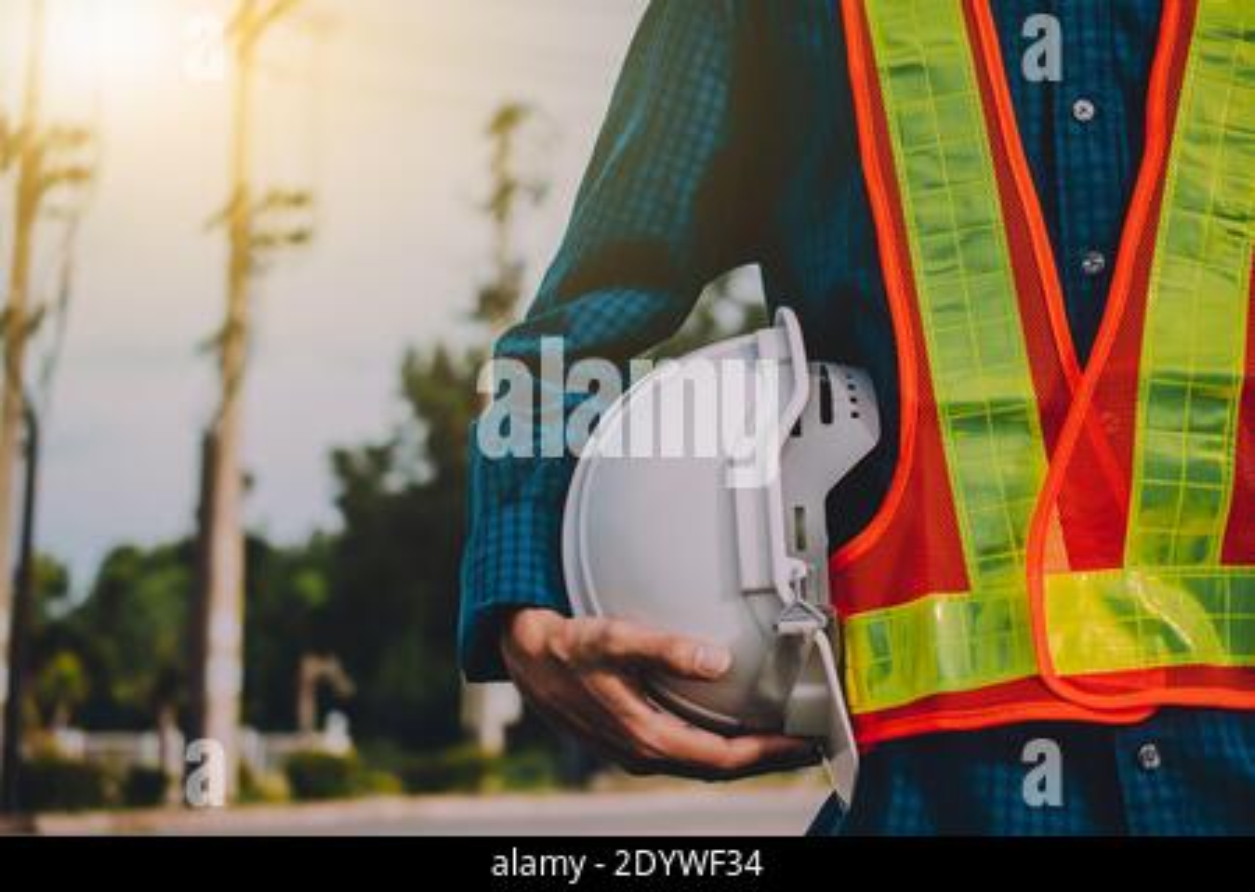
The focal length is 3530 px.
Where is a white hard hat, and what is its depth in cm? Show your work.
Pixel: (726, 528)
Edges: (709, 349), (748, 728)
Size in the image = √((748 - 709)² + (728 - 349)²) = 381 px
Real size ≈ 21.0 cm
Depth = focal length · real size / size in the image = 3530 · 21.0 / 381 = 194.6 cm
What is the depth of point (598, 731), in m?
1.960
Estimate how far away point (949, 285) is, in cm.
197.5
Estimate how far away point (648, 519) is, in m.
1.942
